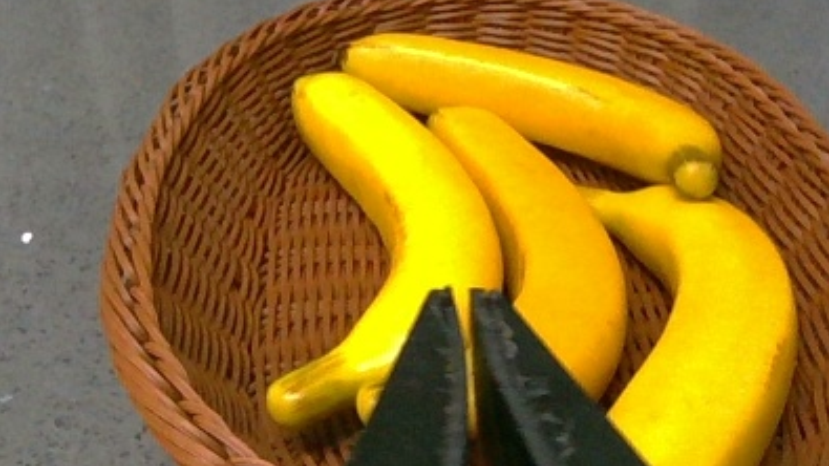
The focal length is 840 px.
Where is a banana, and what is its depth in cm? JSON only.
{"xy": [601, 116], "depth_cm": 36.6}
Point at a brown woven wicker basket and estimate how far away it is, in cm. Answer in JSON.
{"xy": [246, 263], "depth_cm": 32.3}
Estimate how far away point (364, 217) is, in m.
0.361
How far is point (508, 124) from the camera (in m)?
0.395
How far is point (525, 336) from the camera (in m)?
0.085
